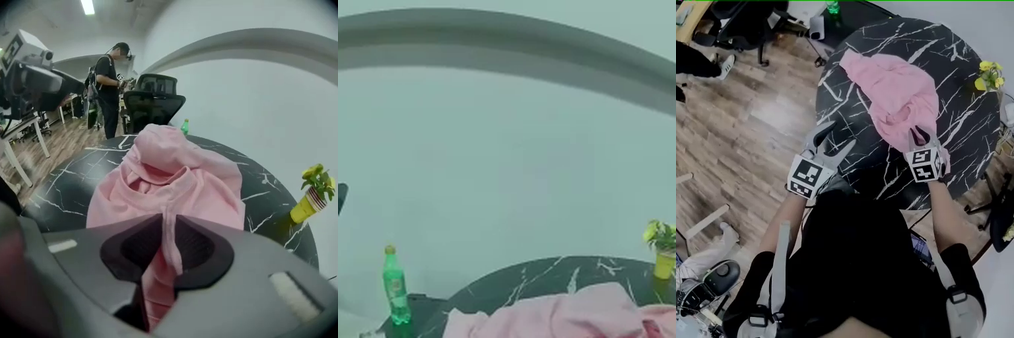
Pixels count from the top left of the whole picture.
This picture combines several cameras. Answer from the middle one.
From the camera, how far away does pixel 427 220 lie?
3.155 ft

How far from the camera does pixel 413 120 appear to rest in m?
0.967

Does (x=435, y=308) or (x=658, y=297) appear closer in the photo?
(x=658, y=297)

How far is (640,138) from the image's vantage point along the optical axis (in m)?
0.890

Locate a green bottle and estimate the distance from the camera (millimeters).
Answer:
(393, 285), 628 millimeters

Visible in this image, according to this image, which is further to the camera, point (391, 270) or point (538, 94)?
point (538, 94)

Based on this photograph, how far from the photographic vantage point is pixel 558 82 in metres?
0.919

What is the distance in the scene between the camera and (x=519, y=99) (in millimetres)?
932

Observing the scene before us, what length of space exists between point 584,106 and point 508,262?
71.6 cm

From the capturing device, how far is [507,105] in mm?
935

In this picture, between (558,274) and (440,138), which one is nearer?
(558,274)

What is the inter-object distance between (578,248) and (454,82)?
2.746ft

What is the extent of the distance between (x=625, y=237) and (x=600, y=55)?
0.796 meters

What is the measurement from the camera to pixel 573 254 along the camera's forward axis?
0.911 metres

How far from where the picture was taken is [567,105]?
3.004ft

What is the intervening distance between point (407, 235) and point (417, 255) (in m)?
0.092

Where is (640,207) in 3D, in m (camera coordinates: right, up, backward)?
(0.580, -0.148, -0.889)

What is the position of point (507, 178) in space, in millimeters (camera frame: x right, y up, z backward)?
(-1, -35, -933)
